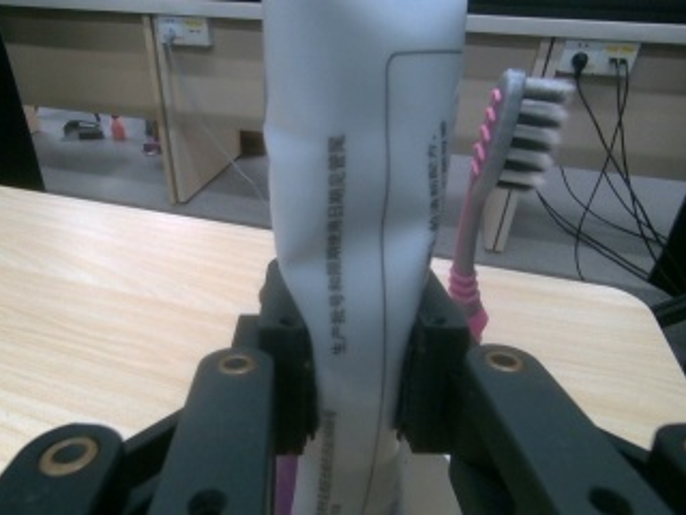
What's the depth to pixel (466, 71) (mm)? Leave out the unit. 1331
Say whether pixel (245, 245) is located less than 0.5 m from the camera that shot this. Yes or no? yes
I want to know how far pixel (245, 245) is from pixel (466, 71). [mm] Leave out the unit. 1149
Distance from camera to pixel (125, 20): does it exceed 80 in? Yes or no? no
